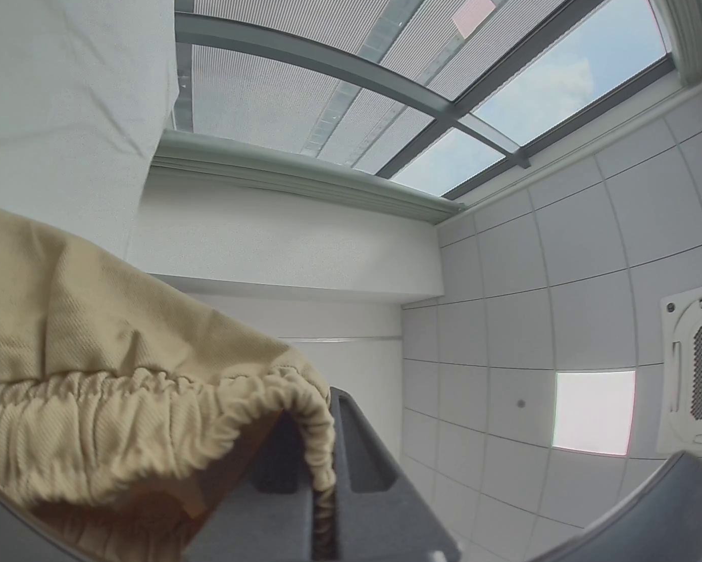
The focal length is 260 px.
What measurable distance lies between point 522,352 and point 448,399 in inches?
37.89

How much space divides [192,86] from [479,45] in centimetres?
155.0

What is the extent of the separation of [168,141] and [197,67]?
523 mm

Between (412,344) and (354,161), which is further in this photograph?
(412,344)

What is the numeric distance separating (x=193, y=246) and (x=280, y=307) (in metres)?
1.159

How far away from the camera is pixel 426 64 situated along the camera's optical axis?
113.6 centimetres

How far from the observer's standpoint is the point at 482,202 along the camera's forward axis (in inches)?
91.66

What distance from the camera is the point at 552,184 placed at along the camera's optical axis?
1.718m

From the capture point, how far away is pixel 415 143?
173.5cm

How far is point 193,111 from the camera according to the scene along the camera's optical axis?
1173 millimetres

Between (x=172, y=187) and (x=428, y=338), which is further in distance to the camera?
(x=428, y=338)

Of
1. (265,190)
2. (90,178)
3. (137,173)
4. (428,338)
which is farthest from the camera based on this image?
(428,338)

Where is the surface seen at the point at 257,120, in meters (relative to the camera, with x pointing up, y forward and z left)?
(0.979, 1.355, 0.553)

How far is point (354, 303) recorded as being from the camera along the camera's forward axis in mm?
2951

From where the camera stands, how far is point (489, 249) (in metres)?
2.281

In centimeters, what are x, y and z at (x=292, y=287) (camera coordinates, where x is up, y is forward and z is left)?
(-5.7, 201.5, 45.7)

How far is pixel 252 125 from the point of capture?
1394 mm

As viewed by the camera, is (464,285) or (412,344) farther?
(412,344)

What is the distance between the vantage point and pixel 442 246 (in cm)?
279.1

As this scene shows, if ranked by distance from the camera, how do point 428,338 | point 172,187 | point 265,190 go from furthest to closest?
point 428,338 → point 265,190 → point 172,187

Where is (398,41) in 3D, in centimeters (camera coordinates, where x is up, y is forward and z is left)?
(117.3, 99.0, -27.7)

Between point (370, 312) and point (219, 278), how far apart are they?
6.043 ft

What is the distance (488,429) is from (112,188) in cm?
299.6
